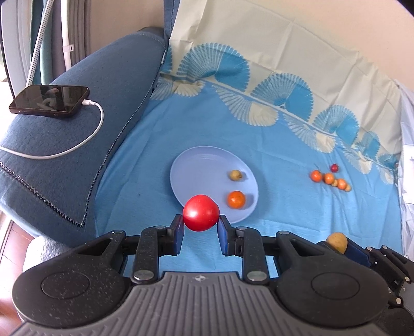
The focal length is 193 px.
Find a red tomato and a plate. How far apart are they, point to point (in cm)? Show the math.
Red tomato: at (201, 212), depth ≈ 13.6 cm
Plate: at (196, 165), depth ≈ 42.6 cm
Gap across the image ≈ 4.5 cm
Depth gap = 42.6 − 13.6 = 29.0 cm
Straight-line distance = √(gap across the image² + depth gap²) = √(4.5² + 29.0²) = 29.3 cm
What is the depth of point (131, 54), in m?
0.415
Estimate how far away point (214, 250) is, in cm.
33.3
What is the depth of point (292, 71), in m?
0.574
